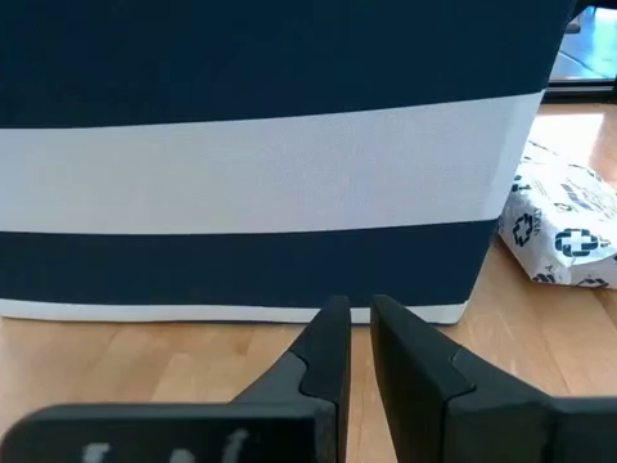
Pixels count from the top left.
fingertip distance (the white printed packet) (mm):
219
